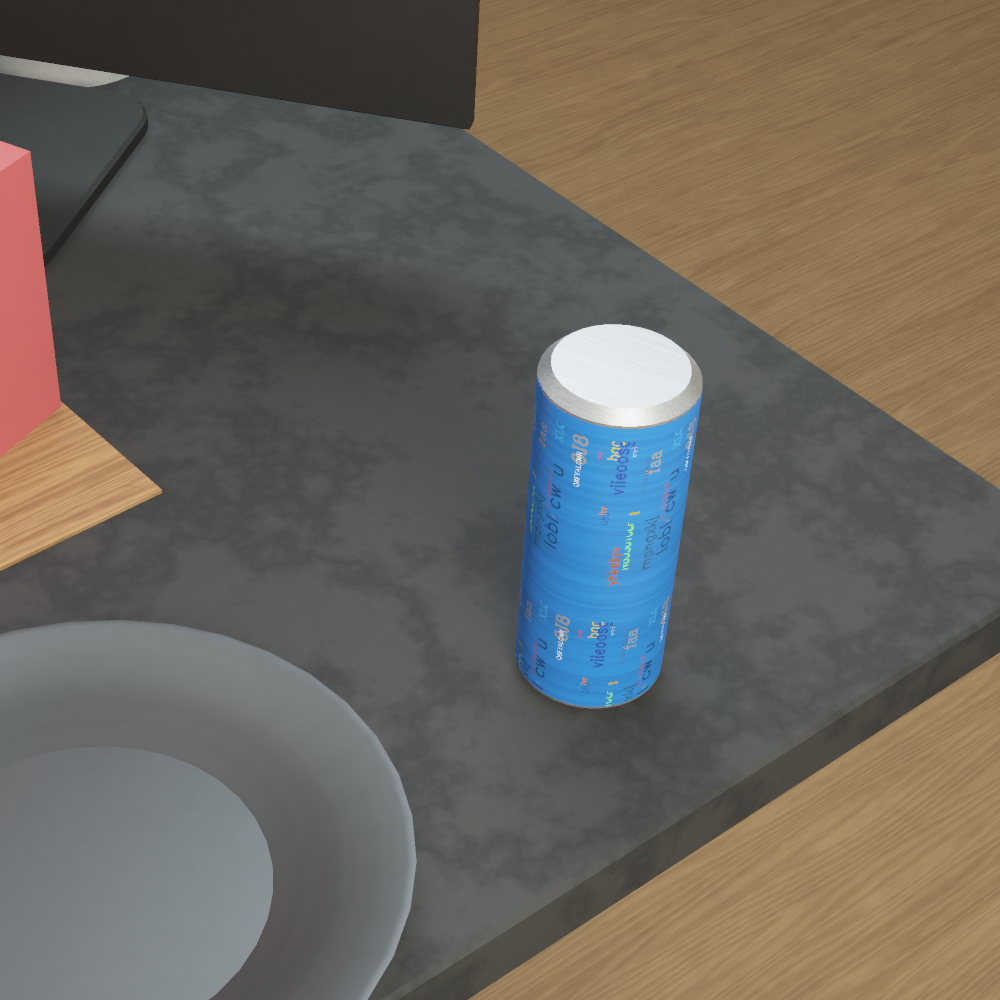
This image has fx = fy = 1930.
Prompt: Need depth of the can seen at (605, 512) from the camera. Answer in mm. Use a full sentence.
Response: From the viewpoint of this photo, the can seen at (605, 512) is 620 millimetres away.

Prompt: Need depth of pixel (158, 698) from the camera. Answer in mm. Use a full sentence.
Response: From the viewpoint of this photo, pixel (158, 698) is 662 millimetres away.

Prompt: Need depth of pixel (309, 955) from the camera. Answer in mm. Use a full sentence.
Response: From the viewpoint of this photo, pixel (309, 955) is 584 millimetres away.

Prompt: Need depth of pixel (288, 886) from the camera. Answer in mm. Use a full sentence.
Response: From the viewpoint of this photo, pixel (288, 886) is 610 millimetres away.

Prompt: Need depth of pixel (656, 526) from the camera. Answer in mm. Use a full sentence.
Response: From the viewpoint of this photo, pixel (656, 526) is 629 millimetres away.

Prompt: Need depth of pixel (563, 567) from the camera. Answer in mm. Use a full sentence.
Response: From the viewpoint of this photo, pixel (563, 567) is 640 millimetres away.

